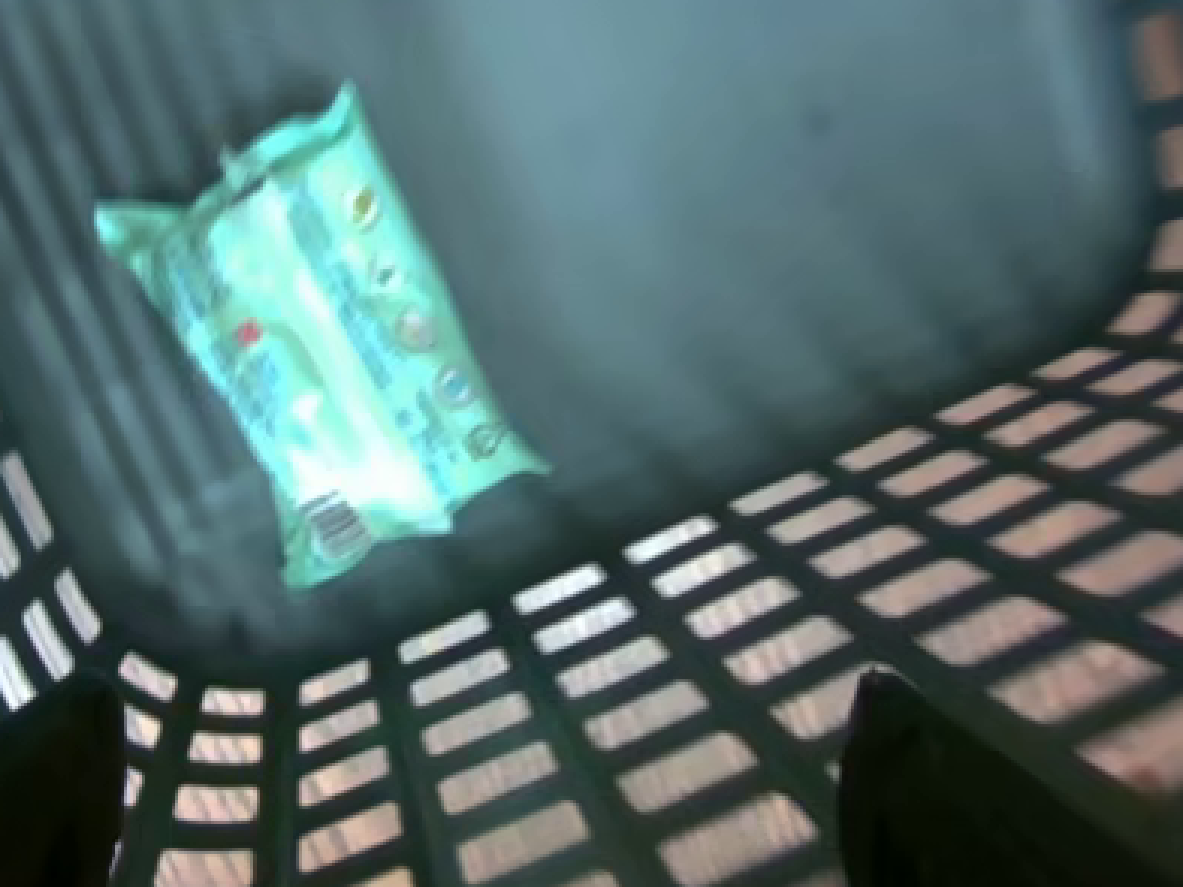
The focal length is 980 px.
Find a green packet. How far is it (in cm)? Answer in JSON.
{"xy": [291, 276], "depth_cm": 28.0}
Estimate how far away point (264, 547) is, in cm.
30.1
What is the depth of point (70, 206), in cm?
28.3
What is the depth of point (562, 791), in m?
0.21
